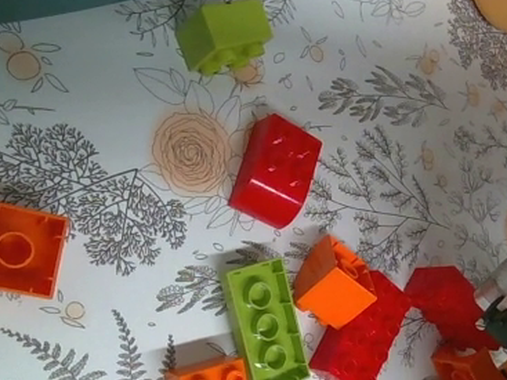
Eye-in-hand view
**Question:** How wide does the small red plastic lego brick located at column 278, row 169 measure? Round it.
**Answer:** Somewhere near 3 cm.

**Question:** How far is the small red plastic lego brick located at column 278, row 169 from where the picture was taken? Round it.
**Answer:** Depth: 26 cm.

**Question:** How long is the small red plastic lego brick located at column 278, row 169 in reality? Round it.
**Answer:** Roughly 5 cm at its longest.

